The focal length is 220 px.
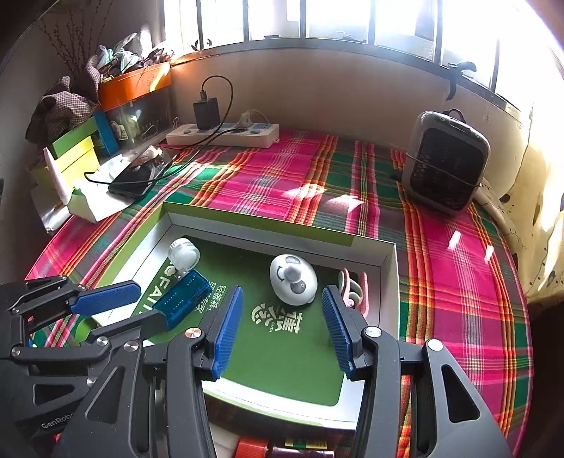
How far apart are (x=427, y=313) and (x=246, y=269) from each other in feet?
0.574

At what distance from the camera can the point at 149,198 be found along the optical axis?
0.283 meters

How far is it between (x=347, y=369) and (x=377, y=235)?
18.8 centimetres

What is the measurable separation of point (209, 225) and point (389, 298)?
7.21 inches

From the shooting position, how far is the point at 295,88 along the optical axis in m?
0.391

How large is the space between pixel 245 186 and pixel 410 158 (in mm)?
233

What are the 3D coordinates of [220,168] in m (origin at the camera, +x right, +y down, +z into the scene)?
(-0.095, -0.108, 0.324)

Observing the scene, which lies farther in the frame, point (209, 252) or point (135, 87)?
point (135, 87)

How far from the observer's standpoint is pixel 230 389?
0.123 metres

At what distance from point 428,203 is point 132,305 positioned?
0.380 meters

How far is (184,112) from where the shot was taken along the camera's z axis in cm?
52.3

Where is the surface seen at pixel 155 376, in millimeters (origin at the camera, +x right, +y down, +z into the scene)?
(-49, 55, 61)

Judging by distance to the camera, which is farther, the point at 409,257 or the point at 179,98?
the point at 179,98

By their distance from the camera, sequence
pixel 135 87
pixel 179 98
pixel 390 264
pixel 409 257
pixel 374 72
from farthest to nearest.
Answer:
pixel 179 98 → pixel 135 87 → pixel 374 72 → pixel 409 257 → pixel 390 264

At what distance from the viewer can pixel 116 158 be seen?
0.950 ft

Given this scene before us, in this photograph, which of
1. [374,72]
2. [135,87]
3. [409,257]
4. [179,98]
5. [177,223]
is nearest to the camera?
[409,257]

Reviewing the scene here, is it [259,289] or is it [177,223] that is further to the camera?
[177,223]

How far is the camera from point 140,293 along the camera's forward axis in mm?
137

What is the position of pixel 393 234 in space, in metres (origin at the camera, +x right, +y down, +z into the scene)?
(0.130, -0.002, 0.226)

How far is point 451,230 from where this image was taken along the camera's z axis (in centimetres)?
23.1

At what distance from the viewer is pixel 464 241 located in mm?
217

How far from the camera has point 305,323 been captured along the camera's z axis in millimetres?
160

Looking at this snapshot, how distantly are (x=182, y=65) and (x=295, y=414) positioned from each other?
72.8 cm
